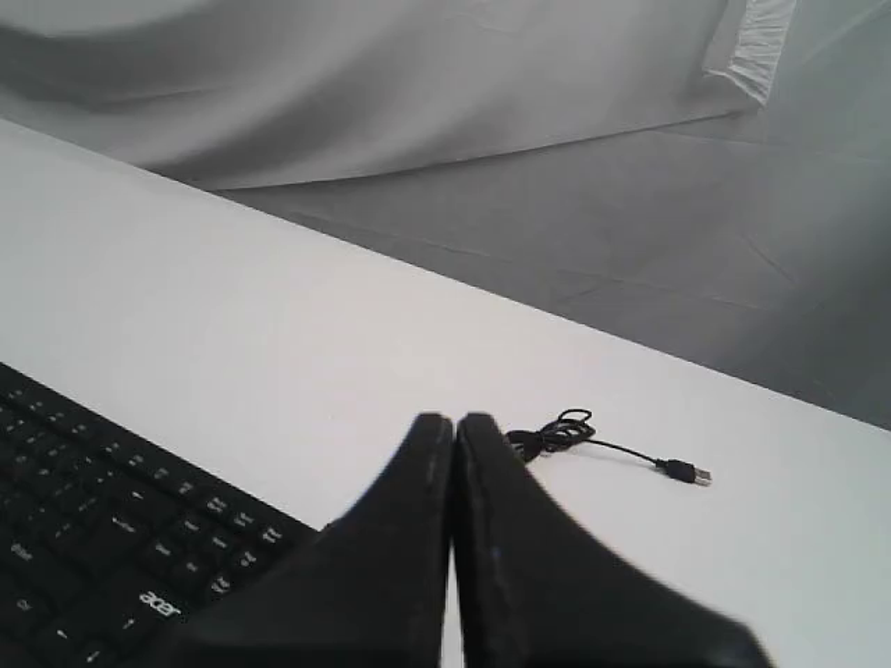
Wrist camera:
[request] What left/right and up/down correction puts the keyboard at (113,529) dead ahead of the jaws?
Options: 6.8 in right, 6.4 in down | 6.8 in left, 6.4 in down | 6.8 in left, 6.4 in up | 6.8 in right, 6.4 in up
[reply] 6.8 in left, 6.4 in down
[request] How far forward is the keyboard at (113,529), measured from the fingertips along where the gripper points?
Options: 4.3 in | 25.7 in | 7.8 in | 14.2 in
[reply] 7.8 in
